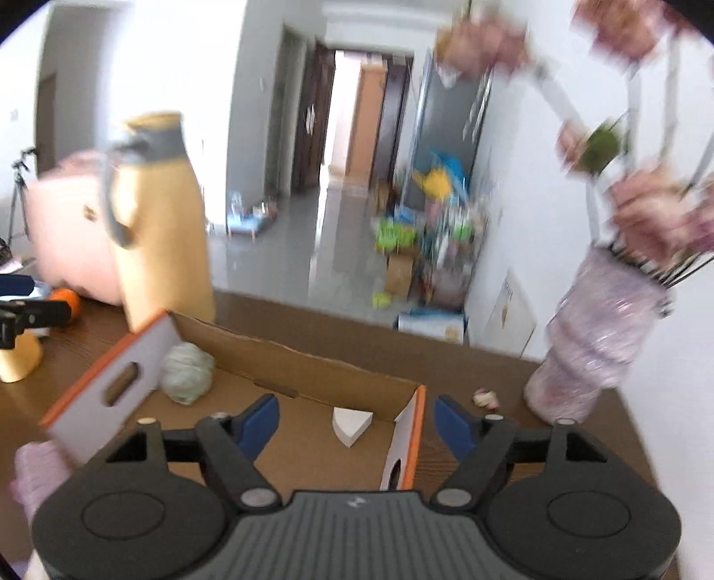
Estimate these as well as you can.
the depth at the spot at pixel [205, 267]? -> 417 mm
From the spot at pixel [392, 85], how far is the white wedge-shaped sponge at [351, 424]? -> 4607 mm
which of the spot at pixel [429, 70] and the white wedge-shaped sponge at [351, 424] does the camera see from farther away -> the spot at pixel [429, 70]
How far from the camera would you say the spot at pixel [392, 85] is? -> 3595 mm
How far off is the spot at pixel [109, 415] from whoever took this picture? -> 280 mm
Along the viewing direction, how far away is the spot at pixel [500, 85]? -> 1792 mm
